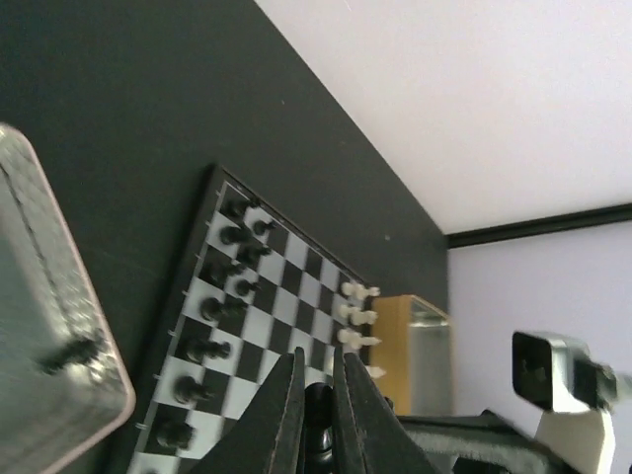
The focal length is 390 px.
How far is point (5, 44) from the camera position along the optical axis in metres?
0.244

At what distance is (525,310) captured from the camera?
2.679ft

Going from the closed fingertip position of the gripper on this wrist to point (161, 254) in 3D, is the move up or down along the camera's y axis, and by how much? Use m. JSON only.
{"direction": "up", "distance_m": 0.021}

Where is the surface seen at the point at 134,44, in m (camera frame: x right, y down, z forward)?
(-0.153, -0.162, 0.320)

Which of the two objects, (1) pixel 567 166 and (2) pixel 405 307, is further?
(1) pixel 567 166

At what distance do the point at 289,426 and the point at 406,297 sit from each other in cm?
49.7

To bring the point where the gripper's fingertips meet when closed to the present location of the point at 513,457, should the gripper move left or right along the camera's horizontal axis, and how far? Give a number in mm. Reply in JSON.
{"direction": "right", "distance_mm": 100}

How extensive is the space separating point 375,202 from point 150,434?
0.473 meters

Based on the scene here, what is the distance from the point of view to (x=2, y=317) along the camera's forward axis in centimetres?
21.6

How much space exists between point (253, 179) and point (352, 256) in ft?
0.655

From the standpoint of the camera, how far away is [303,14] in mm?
514

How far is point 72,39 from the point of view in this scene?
27.8 cm

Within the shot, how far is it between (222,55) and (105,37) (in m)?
0.129

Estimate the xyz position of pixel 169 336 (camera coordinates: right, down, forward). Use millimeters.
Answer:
(-109, 71, 284)

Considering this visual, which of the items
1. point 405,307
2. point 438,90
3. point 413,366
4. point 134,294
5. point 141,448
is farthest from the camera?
point 413,366

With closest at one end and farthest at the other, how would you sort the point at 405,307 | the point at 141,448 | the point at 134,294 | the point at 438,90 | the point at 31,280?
the point at 31,280 < the point at 141,448 < the point at 134,294 < the point at 405,307 < the point at 438,90

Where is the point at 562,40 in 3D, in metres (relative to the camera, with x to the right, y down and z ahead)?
(0.318, -0.258, 0.498)

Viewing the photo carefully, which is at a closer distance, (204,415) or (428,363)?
(204,415)

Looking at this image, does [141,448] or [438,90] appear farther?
[438,90]

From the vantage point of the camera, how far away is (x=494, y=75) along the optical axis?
0.558 meters

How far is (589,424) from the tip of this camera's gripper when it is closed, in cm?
19.7

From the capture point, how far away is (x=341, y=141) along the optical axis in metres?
0.581

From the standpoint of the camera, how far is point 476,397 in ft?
2.612

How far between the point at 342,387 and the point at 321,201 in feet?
1.439

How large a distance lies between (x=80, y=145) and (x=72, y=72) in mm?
54

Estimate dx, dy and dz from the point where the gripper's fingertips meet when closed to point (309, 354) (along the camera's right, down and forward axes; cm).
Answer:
(-0.9, 8.8, 31.3)

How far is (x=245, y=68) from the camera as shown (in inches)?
16.96
